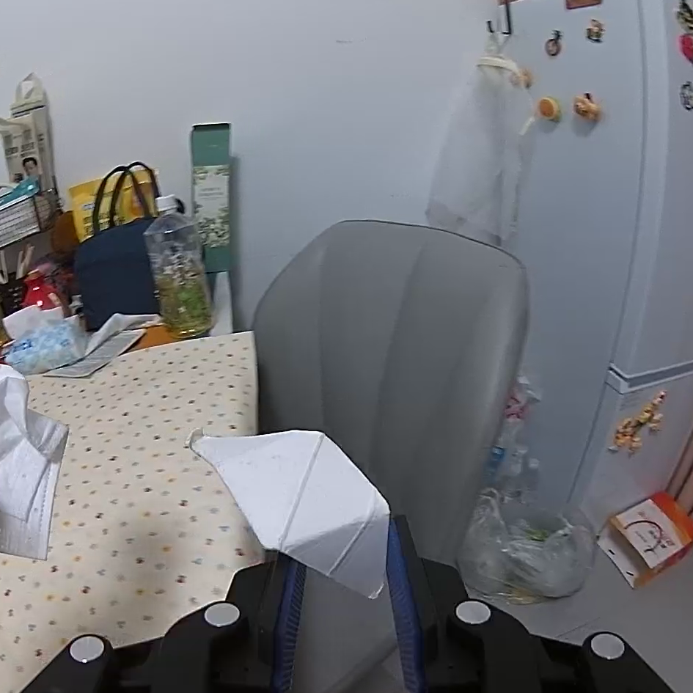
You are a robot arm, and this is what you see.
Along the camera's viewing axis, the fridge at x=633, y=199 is 655 mm out.
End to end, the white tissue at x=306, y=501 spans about 58 mm.
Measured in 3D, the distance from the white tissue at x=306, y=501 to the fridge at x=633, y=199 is 892 mm.
